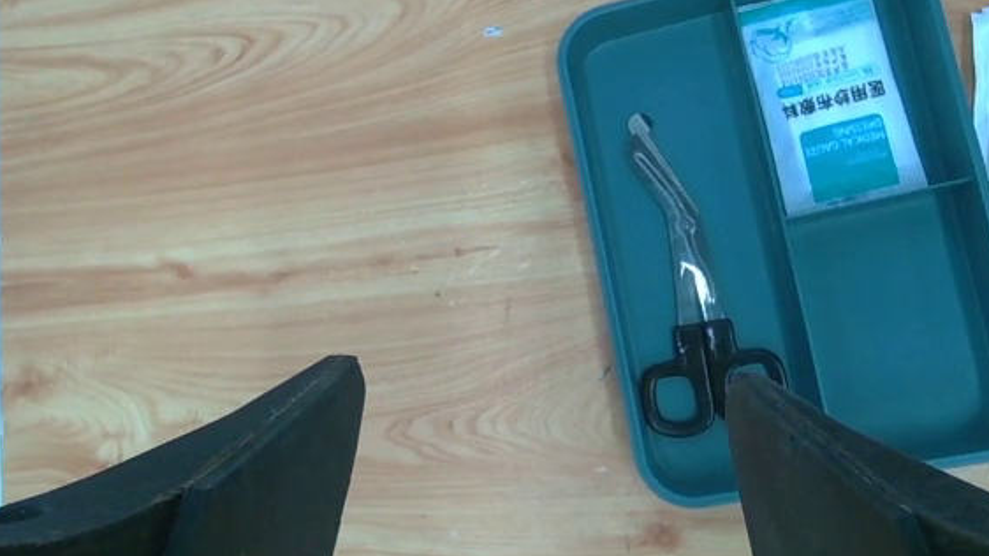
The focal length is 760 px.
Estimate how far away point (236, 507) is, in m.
0.09
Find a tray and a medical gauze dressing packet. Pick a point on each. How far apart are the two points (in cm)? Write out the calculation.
Tray: at (864, 287), depth ~ 32.4 cm
Medical gauze dressing packet: at (845, 152), depth ~ 32.4 cm
Offset in the image plane ~ 5.8 cm
Depth offset = 32.4 - 32.4 = 0.0 cm
Straight-line distance = sqrt(offset in the image plane**2 + depth offset**2) = sqrt(5.8**2 + 0.0**2) = 5.8 cm
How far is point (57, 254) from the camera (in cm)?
40.4
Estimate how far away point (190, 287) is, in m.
0.39
